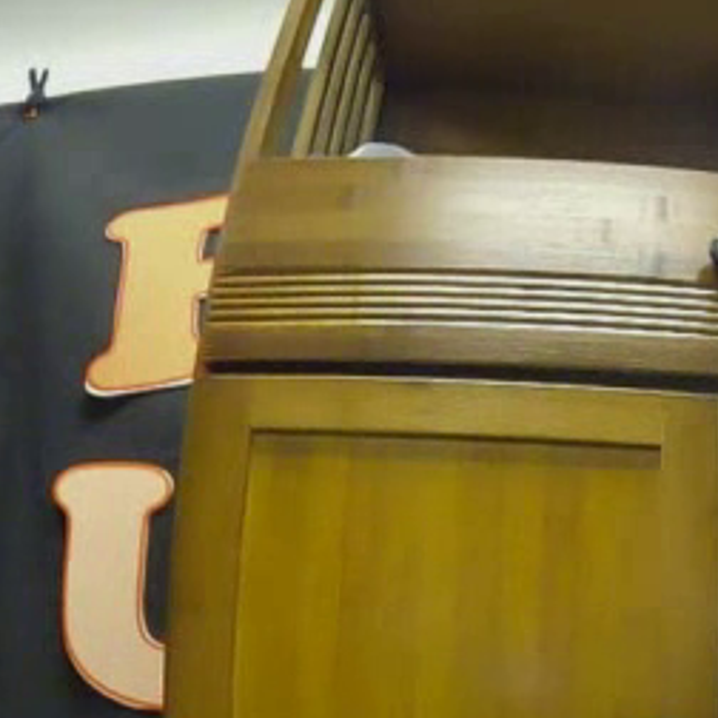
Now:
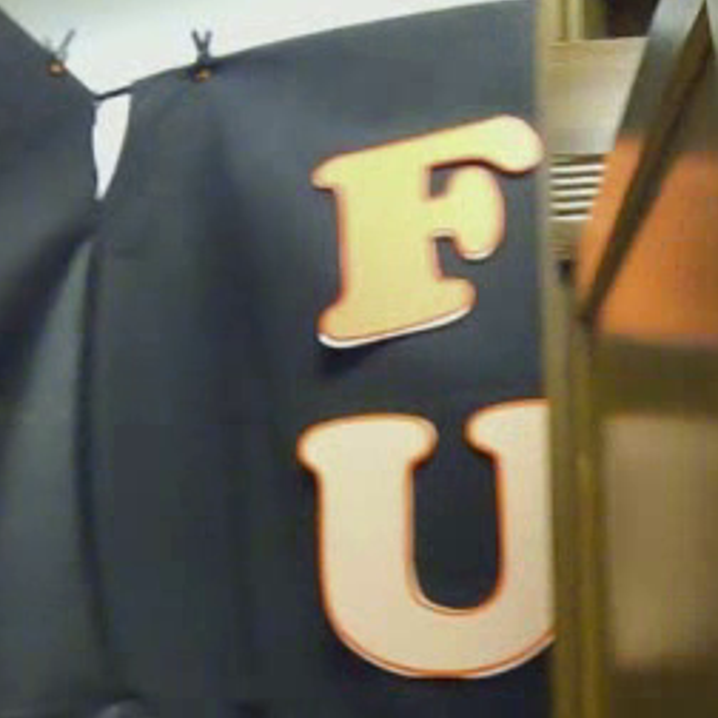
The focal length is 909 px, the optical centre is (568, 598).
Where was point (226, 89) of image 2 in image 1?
[48, 131]
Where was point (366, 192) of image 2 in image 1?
[148, 247]
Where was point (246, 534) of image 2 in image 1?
[1, 563]
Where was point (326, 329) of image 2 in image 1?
[91, 377]
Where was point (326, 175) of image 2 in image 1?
[117, 227]
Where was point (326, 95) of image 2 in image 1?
[134, 147]
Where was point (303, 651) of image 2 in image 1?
[43, 676]
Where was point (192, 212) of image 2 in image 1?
out of view
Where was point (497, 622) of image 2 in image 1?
hidden
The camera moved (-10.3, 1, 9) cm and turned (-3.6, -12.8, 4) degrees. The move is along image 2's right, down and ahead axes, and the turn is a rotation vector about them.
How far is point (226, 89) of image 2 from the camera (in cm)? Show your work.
Same point in image 1: (48, 131)
Lens distortion: too large to triangulate
Estimated depth: about 103.8 cm
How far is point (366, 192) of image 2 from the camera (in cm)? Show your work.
Same point in image 1: (148, 247)
Lens distortion: too large to triangulate
Estimated depth: about 98.1 cm
